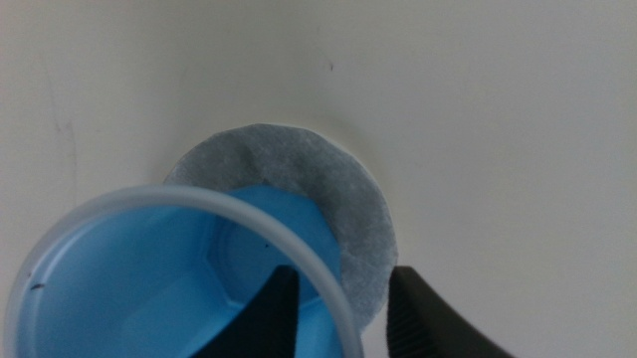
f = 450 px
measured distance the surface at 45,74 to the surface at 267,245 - 11 cm
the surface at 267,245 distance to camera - 16 cm
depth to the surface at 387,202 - 15 cm
